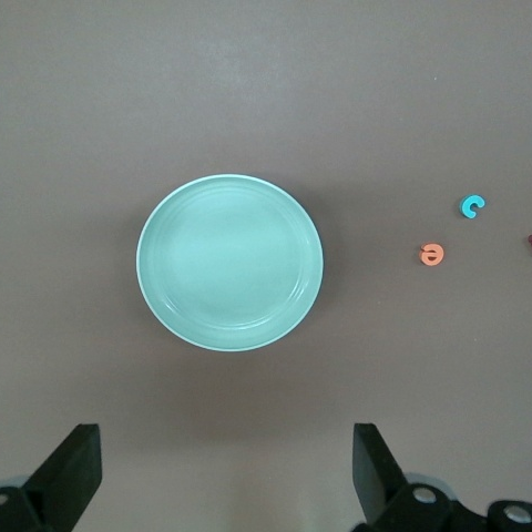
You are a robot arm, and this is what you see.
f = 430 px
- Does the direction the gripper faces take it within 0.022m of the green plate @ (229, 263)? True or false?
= false
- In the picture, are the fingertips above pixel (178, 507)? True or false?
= true
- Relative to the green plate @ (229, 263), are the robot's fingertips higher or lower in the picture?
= lower
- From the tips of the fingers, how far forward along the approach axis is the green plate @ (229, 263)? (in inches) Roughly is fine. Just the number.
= 13
